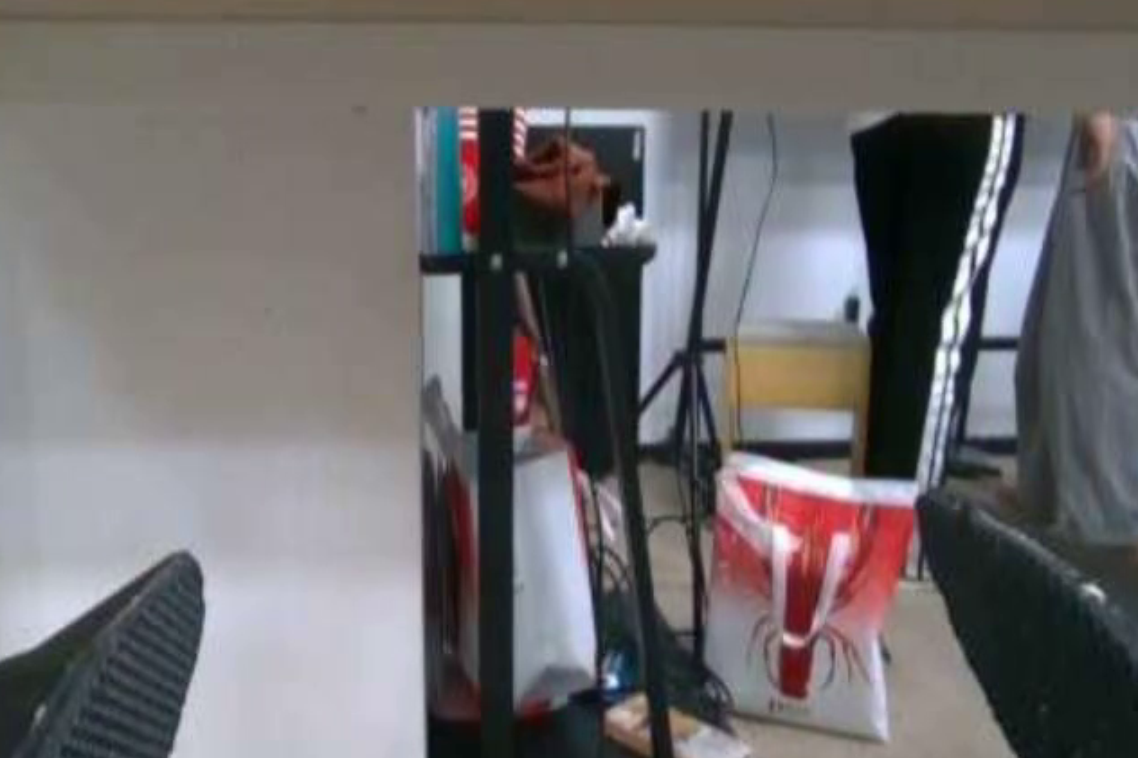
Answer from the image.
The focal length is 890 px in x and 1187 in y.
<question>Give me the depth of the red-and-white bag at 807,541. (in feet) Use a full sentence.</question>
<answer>The scene depth at the red-and-white bag at 807,541 is 4.4ft.</answer>
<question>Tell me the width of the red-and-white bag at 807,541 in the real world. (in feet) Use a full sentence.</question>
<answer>The red-and-white bag at 807,541 has a width of 0.9ft.</answer>
